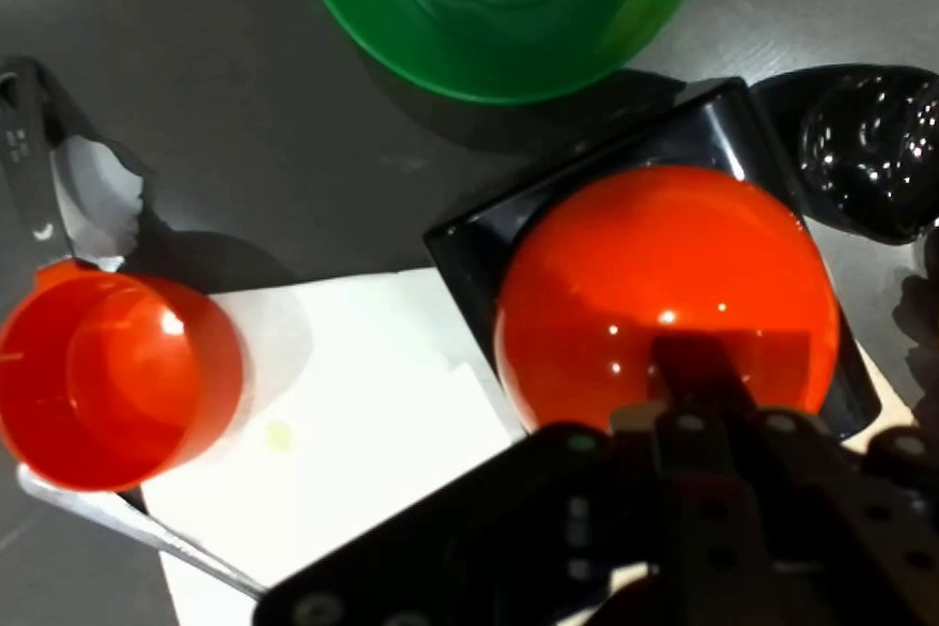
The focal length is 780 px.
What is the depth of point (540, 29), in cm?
26.4
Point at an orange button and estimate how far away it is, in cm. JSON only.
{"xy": [653, 269], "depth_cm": 17.6}
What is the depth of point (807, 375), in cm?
18.2
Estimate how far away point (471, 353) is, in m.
0.298
